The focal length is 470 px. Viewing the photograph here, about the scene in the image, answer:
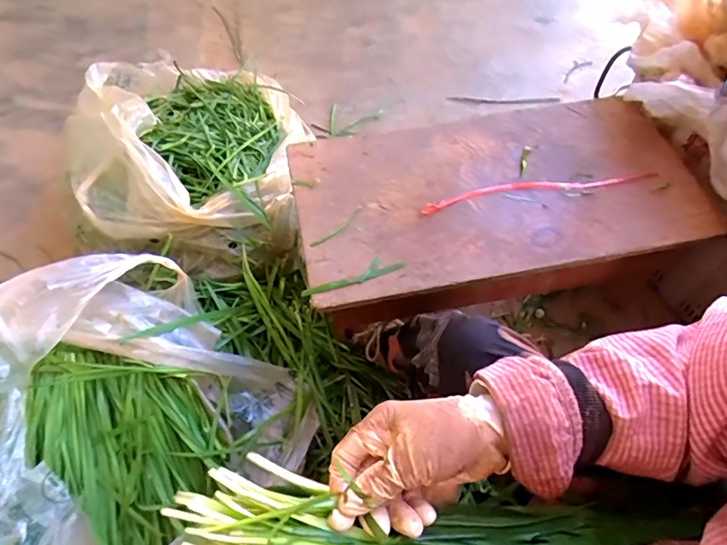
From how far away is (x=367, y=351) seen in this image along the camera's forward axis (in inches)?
30.10

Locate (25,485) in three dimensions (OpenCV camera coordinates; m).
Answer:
(-0.360, 0.227, 0.497)

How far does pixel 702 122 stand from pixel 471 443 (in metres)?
0.605

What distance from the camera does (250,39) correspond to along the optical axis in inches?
50.70

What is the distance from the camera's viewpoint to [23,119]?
1.120 meters

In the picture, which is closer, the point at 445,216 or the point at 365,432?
the point at 365,432

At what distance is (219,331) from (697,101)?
2.390ft

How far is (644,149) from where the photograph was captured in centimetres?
69.7

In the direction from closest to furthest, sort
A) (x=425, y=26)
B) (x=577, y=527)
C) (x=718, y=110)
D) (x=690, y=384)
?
1. (x=690, y=384)
2. (x=577, y=527)
3. (x=718, y=110)
4. (x=425, y=26)

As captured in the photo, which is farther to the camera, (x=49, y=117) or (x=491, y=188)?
(x=49, y=117)

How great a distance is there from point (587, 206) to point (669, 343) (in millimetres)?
365

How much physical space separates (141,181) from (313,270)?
0.969 feet

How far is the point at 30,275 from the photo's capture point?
57.9 centimetres

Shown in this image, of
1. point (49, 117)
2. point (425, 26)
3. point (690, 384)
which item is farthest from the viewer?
point (425, 26)

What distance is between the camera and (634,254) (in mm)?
631

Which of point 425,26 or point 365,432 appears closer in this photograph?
point 365,432

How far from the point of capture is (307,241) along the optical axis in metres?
0.637

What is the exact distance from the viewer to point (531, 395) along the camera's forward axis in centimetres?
29.2

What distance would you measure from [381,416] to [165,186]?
524 millimetres

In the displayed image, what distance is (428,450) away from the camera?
0.282 m

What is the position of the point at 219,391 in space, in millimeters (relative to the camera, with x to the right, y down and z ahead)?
(-206, 170, 668)

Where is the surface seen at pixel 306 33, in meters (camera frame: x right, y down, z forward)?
(-0.158, -0.658, 1.283)
